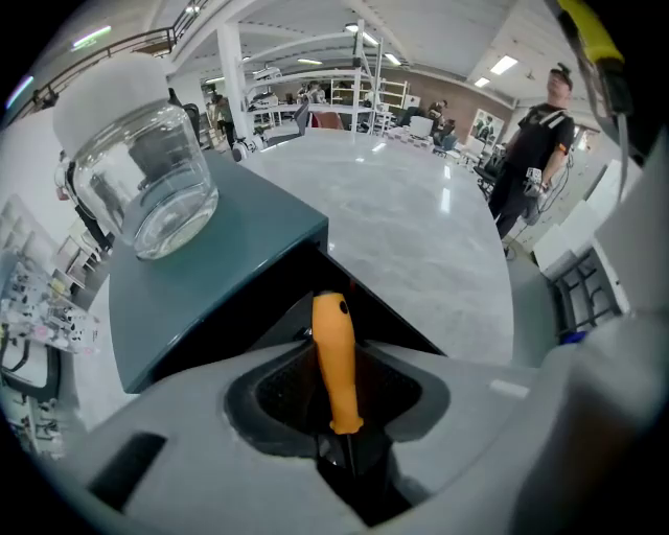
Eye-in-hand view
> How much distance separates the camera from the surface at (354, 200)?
271 mm
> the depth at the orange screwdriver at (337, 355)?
88 mm
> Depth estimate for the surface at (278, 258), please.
83 mm
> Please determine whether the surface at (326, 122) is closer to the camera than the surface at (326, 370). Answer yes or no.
No
